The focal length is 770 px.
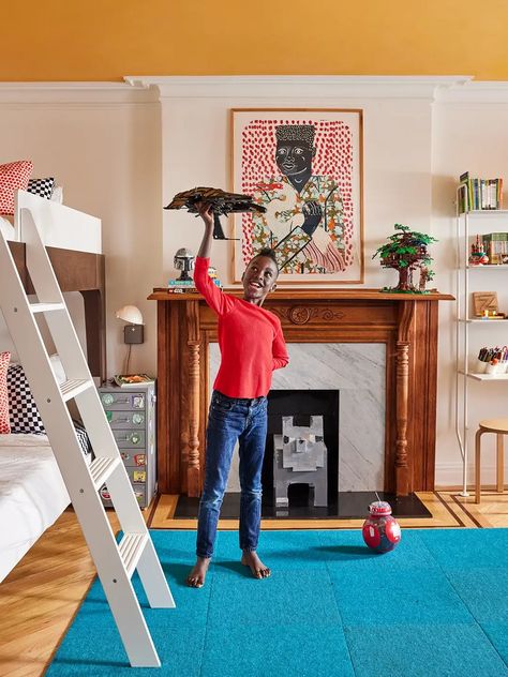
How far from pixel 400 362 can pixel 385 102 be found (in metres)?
1.60

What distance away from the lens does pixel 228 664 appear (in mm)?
2713

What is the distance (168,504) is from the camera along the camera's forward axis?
15.1 ft

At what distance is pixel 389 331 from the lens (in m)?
4.77

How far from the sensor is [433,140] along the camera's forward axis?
4895 mm

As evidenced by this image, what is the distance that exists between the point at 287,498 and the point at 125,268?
5.79 feet

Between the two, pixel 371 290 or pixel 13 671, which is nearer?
pixel 13 671

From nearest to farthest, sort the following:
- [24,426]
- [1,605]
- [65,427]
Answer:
[65,427] → [1,605] → [24,426]

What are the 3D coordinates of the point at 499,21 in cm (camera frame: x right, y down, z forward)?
(135, -173, 423)

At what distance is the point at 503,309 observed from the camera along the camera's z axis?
502cm

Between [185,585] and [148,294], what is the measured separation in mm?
2108

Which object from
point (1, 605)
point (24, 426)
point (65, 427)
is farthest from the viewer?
point (24, 426)

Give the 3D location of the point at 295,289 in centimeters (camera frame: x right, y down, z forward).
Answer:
(26, -30, 478)

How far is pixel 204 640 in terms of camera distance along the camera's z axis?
288 centimetres

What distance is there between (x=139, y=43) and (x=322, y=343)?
6.74ft

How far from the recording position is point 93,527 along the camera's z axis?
2.57 metres

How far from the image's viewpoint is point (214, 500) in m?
3.37

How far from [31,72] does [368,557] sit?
3407mm

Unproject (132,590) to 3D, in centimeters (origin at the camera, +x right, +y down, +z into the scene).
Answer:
(-41, 85, 260)

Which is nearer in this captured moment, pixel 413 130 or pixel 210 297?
pixel 210 297

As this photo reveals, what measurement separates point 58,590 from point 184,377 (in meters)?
1.71

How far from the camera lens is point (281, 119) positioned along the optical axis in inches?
187

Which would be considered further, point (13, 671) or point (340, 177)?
point (340, 177)
